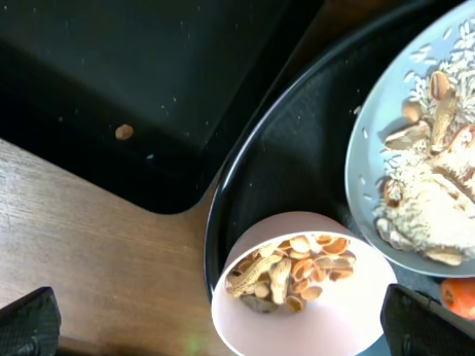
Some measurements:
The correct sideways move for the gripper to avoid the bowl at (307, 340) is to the left.
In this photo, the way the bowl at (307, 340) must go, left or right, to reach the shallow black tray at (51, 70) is left.
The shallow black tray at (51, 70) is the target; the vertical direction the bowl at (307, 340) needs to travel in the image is up.
